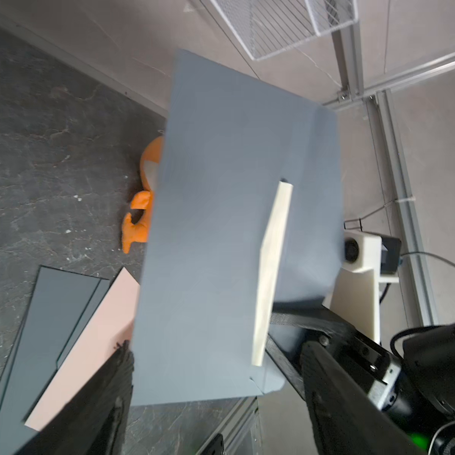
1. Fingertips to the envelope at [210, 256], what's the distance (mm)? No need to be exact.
81 mm
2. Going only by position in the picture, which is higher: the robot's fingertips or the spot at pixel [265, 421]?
the robot's fingertips
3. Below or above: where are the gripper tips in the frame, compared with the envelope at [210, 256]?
below
